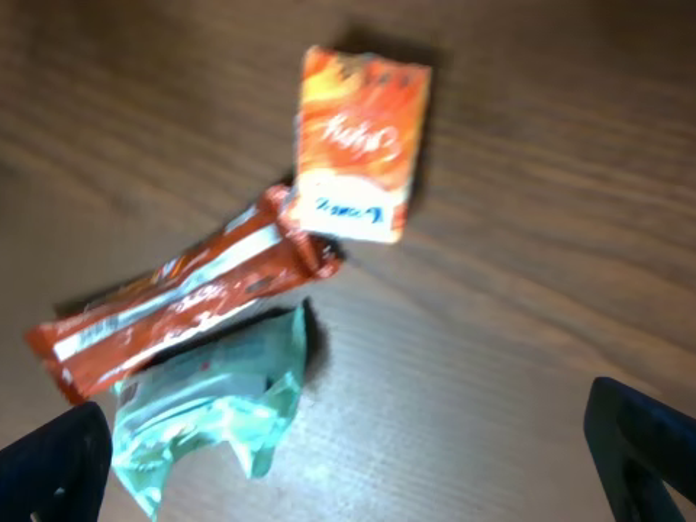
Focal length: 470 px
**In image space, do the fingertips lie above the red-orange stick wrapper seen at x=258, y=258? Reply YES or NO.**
NO.

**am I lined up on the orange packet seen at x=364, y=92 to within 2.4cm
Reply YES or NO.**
NO

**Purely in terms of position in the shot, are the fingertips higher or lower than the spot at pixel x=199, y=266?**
The fingertips are lower in the shot.

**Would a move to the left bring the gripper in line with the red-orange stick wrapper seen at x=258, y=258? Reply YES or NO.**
YES

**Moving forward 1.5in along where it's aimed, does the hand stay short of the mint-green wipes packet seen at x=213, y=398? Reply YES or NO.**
YES

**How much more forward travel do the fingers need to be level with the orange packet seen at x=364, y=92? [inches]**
The orange packet seen at x=364, y=92: 5.0in.

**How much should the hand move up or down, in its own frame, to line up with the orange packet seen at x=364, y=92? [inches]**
Move 2.1in up.

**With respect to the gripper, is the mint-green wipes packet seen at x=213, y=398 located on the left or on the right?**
The mint-green wipes packet seen at x=213, y=398? left.

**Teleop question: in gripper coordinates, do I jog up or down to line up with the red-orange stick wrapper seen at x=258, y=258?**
Move the gripper down.

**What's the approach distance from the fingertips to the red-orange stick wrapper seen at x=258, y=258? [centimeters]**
Looks like 12.9cm.

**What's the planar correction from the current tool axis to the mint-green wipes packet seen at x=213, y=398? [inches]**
Go 2.1in to the left and 2.8in down.

